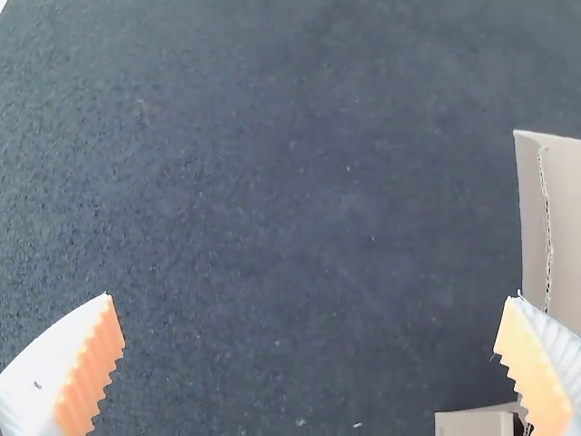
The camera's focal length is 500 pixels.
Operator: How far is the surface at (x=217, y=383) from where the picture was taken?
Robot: About 0.263 metres from the camera.
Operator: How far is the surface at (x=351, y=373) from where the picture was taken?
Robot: About 0.275 metres from the camera.
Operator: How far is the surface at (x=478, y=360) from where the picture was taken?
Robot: About 0.286 metres from the camera.
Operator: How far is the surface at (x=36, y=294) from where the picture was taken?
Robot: About 0.263 metres from the camera.
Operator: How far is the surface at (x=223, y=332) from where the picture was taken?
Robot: About 0.274 metres from the camera.
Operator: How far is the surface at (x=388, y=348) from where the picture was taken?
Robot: About 0.283 metres from the camera.
